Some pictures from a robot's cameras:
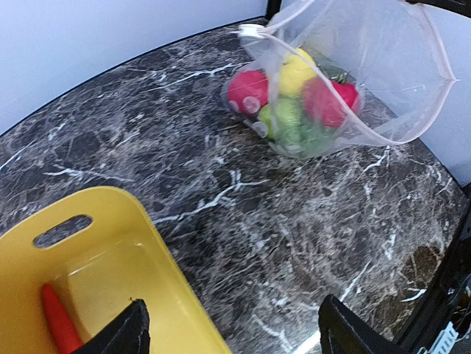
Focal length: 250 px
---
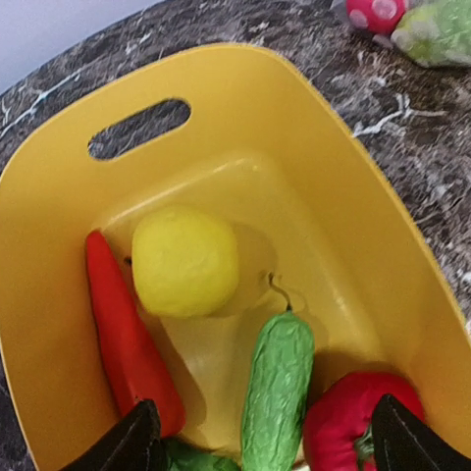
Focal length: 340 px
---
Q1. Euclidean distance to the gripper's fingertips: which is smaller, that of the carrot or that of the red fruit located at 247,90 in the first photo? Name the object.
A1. carrot

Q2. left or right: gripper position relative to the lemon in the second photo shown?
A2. right

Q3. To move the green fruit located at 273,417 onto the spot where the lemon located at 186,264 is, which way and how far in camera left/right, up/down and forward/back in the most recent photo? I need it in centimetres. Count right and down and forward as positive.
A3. -5.1, -9.2, 1.1

